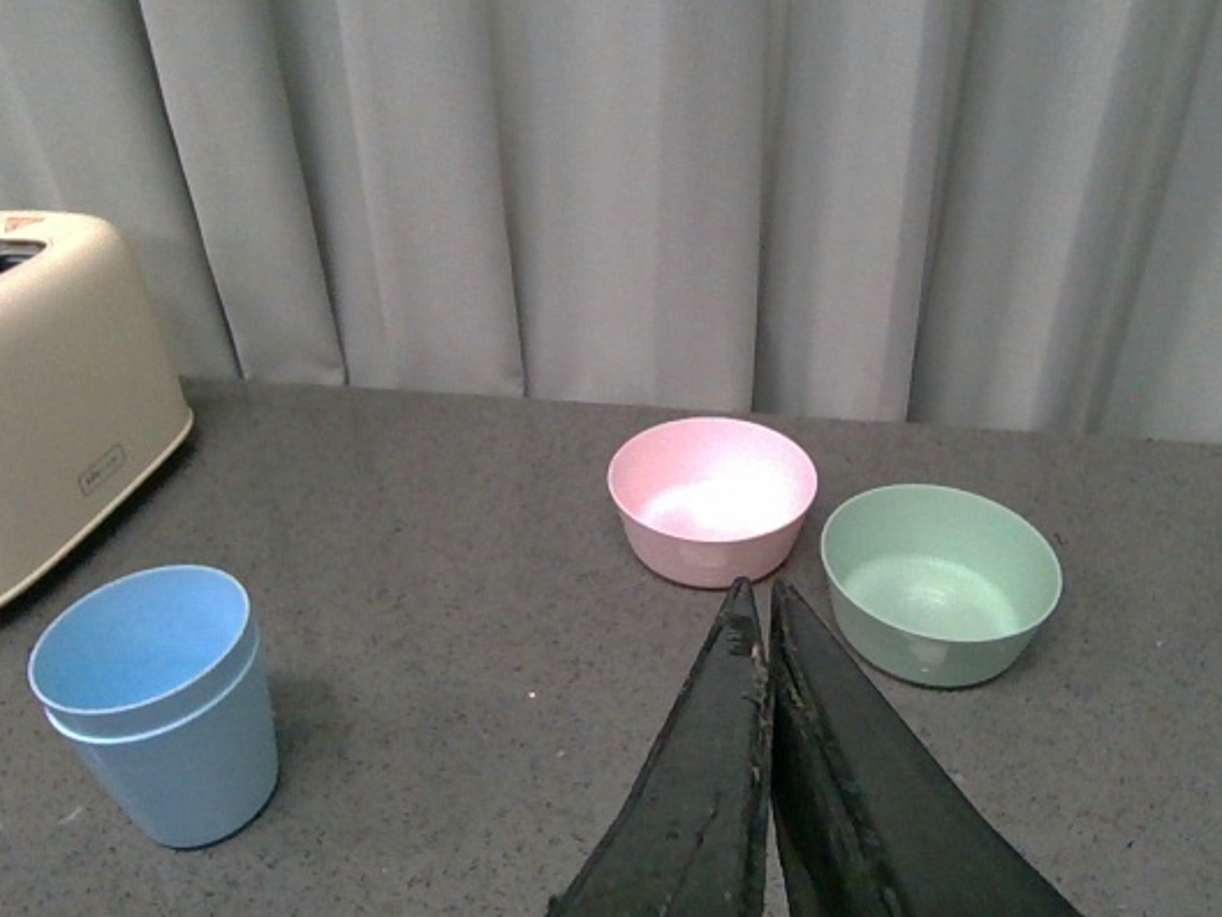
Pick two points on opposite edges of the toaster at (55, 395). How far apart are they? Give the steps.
Physical size: about 21.2 cm
Edge pixels: (55, 214), (55, 566)
Size in the image = 566 - 214 = 352 px
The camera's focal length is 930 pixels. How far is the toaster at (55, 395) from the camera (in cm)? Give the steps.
Distance = focal length * physical size / size in the image = 930 * 21.2 / 352 = 56.0 cm
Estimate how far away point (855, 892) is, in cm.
6.5
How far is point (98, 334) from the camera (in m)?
0.54
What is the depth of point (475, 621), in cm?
49.5
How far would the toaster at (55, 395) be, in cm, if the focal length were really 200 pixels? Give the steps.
Distance = focal length * physical size / size in the image = 200 * 21.2 / 352 = 12.0 cm
